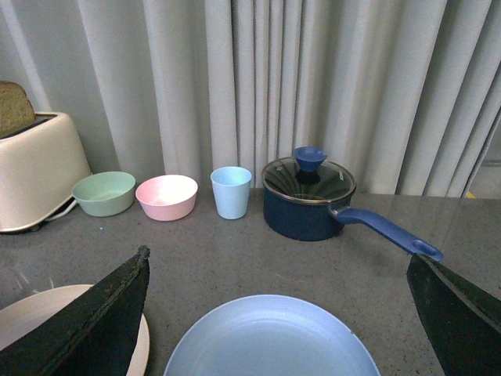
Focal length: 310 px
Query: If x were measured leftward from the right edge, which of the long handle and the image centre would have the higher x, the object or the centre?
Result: the centre
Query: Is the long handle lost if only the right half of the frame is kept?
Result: no
